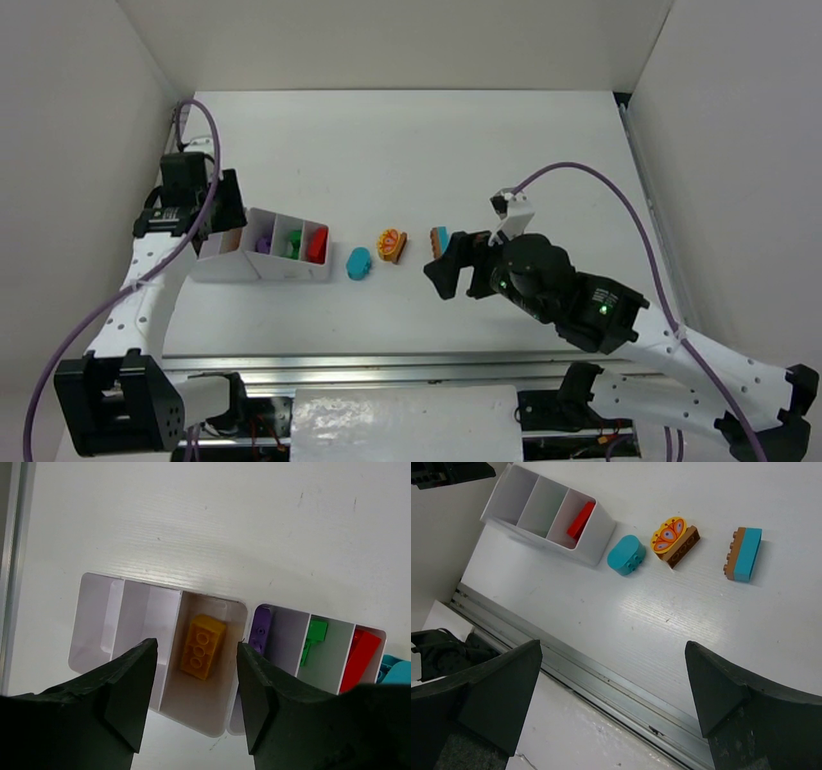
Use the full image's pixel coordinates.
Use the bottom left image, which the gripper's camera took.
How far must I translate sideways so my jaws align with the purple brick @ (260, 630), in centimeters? Approximately 6.1 cm right.
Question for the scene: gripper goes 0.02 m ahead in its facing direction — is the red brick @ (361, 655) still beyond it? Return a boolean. true
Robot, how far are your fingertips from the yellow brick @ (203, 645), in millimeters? About 80 mm from the yellow brick @ (203, 645).
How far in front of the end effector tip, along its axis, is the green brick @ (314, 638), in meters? 0.062 m or so.
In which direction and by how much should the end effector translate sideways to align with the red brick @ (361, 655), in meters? Close to 0.154 m right.
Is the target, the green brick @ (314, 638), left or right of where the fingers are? Right, judging by the image.
